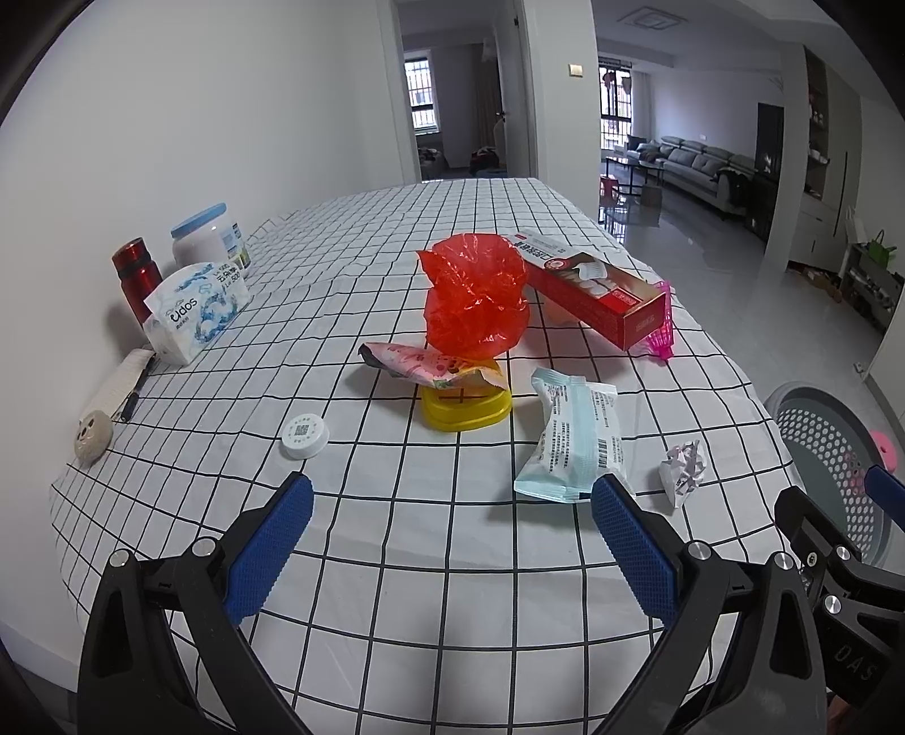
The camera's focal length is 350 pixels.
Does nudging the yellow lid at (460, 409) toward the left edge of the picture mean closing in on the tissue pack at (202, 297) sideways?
yes
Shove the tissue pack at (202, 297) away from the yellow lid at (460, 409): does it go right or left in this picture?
left
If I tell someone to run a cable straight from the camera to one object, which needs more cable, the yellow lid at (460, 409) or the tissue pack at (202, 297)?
the tissue pack
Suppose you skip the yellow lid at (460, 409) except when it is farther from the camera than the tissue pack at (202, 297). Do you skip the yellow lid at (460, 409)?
yes
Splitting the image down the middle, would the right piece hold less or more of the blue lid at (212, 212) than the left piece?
less
